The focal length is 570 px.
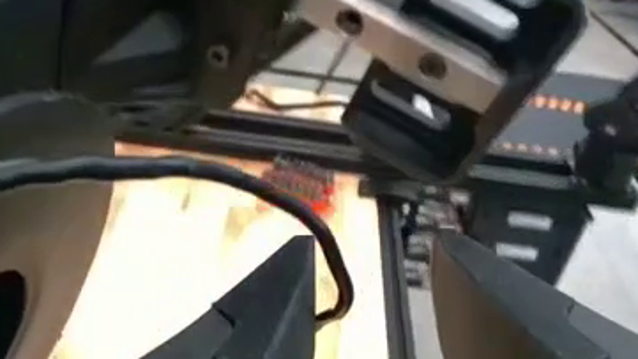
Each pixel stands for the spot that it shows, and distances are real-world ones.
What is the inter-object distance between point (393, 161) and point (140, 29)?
6.7 centimetres

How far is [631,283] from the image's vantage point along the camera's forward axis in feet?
5.521

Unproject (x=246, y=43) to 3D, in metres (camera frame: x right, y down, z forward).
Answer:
(-0.015, -0.028, 0.116)

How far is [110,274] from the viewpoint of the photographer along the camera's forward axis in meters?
0.438

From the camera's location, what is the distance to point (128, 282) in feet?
1.425

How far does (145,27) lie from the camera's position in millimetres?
106

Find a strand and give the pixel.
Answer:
(189, 168)

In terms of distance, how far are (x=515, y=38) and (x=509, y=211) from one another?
51.5 cm

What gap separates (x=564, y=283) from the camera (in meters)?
1.638

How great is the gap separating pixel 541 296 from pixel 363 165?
0.517 meters

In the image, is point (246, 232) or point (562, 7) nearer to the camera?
point (562, 7)

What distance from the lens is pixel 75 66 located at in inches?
3.58

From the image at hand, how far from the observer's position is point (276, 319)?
0.071m

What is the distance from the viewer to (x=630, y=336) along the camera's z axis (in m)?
0.067

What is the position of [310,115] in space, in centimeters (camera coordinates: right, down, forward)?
(-1.1, -7.5, 67.1)

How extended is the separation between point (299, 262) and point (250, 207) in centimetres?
44.6

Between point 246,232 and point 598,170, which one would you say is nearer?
point 246,232
